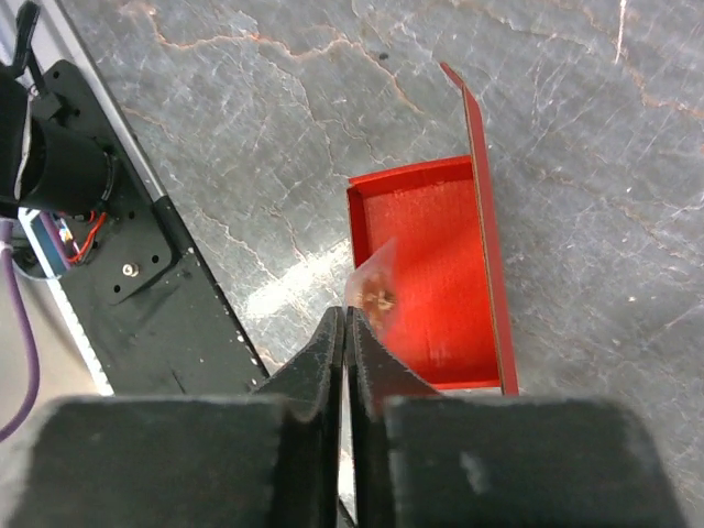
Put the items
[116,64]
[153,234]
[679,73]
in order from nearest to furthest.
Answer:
1. [679,73]
2. [153,234]
3. [116,64]

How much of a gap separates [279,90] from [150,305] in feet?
0.60

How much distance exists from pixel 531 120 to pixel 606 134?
0.04 meters

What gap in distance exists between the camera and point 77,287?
0.34m

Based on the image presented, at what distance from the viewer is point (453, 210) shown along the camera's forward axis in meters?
0.27

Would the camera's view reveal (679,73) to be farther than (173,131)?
No

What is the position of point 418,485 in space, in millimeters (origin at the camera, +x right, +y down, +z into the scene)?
(5, 16, 30)

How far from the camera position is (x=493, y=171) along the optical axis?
265mm

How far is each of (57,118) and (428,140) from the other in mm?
297

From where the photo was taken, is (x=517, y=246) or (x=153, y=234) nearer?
(x=517, y=246)

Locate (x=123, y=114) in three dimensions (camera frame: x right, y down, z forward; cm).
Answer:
(-18.0, -11.9, 33.8)

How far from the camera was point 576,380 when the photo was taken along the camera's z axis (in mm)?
248

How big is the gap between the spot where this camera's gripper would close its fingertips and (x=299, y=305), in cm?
14.9

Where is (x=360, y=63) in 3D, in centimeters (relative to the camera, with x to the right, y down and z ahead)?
(0.7, -13.6, 29.0)

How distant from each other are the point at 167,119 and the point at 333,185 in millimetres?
146

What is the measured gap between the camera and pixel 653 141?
0.796 feet

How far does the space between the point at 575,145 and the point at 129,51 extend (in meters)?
0.34

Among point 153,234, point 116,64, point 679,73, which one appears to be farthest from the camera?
point 116,64

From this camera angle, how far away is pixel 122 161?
0.33 meters

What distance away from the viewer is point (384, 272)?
275 mm

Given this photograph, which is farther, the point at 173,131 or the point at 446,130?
the point at 173,131

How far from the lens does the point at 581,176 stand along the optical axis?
25.2cm

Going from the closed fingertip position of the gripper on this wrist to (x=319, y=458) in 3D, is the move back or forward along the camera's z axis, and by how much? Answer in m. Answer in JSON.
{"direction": "back", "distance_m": 0.101}

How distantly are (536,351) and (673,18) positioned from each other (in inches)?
8.09

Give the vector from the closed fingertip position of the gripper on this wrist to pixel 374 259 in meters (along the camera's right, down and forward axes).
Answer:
(0.018, -0.022, 0.123)

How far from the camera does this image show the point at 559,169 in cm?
25.5

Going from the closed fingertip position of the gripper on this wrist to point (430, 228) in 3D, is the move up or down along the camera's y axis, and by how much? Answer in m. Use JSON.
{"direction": "up", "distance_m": 0.041}
